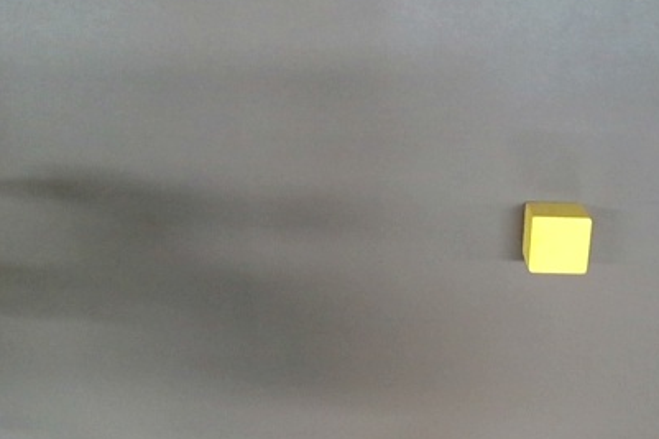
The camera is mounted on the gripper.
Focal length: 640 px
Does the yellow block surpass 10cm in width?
no
